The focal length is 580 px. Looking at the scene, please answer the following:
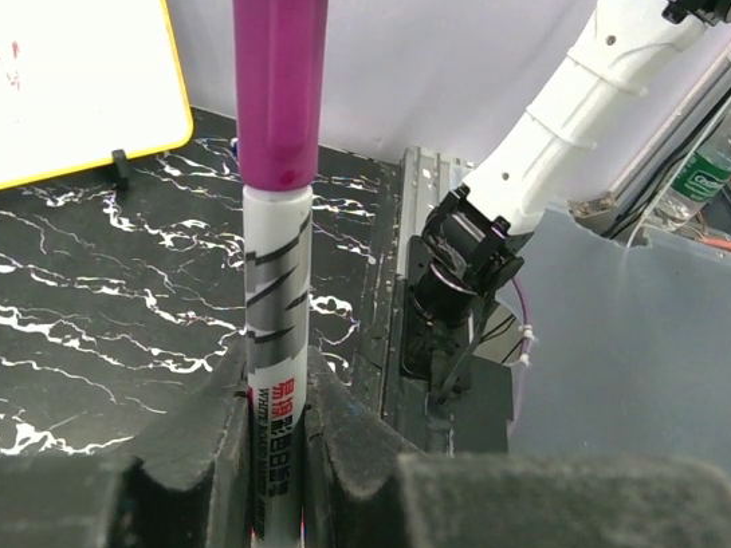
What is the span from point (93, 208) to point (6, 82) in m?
0.143

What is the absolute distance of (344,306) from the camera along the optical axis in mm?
597

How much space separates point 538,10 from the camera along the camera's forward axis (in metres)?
0.701

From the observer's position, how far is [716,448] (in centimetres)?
63.5

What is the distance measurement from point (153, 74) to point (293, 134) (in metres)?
0.615

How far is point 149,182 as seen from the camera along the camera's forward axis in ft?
2.047

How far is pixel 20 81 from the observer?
520mm

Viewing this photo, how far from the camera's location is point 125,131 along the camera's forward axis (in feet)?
1.959

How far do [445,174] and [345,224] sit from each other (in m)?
0.202

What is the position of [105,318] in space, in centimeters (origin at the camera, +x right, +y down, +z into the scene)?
(-23.2, 3.9, 49.0)

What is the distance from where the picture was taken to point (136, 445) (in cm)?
8.0

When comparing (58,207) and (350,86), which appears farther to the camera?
(350,86)

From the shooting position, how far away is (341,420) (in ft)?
0.301

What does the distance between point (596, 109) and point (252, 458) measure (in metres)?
0.428

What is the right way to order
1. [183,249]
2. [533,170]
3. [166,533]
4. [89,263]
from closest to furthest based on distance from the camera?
[166,533] → [533,170] → [89,263] → [183,249]

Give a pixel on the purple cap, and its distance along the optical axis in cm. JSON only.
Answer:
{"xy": [280, 62], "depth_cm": 6.8}

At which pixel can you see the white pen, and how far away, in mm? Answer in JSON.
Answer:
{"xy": [276, 343], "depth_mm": 92}

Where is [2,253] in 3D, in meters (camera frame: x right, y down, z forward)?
(-0.337, -0.019, 0.497)

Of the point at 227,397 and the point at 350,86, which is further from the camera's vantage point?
the point at 350,86
